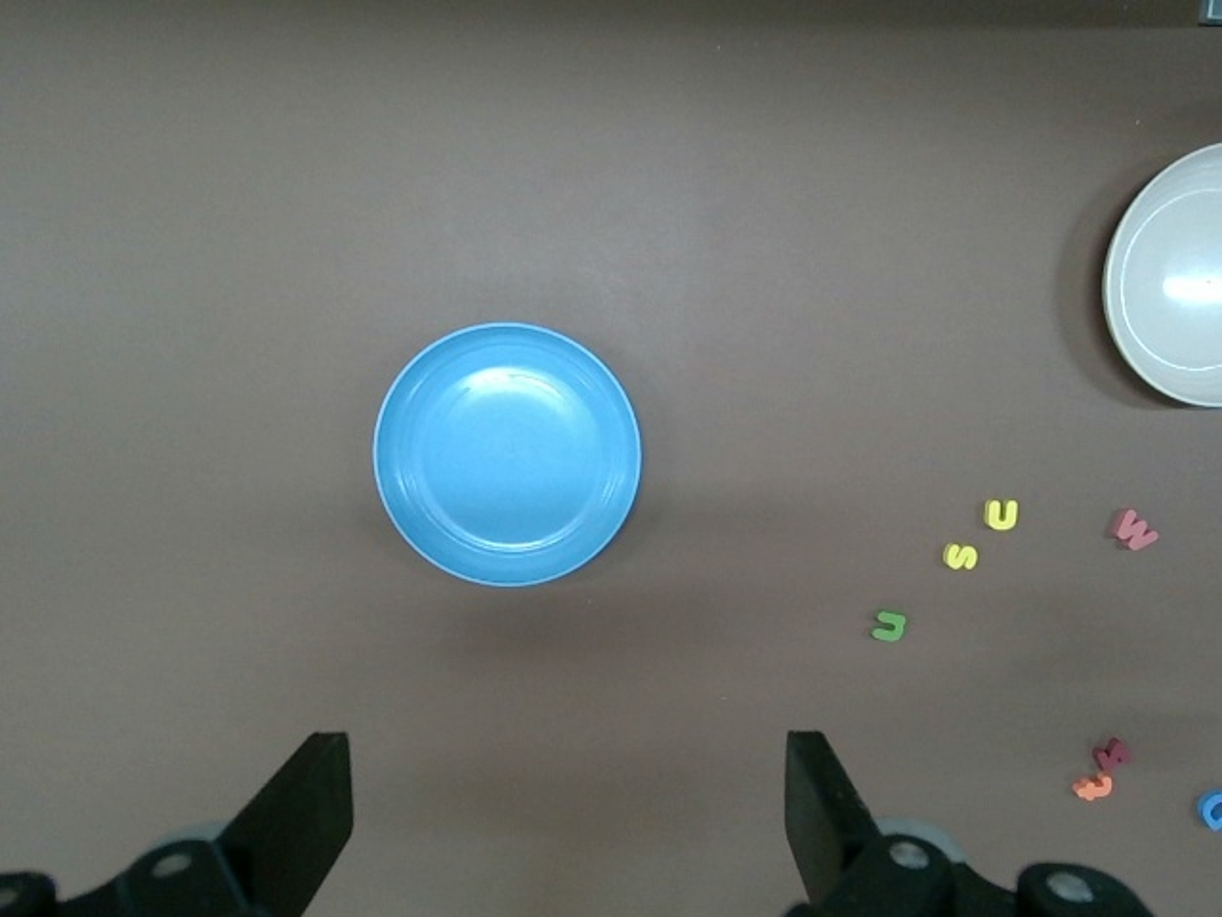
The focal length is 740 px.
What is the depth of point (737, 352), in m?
0.573
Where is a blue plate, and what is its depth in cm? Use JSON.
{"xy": [510, 457], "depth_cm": 56.9}
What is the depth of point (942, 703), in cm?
61.8
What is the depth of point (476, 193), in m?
0.550
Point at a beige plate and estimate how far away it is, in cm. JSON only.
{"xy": [1169, 277], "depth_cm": 57.4}
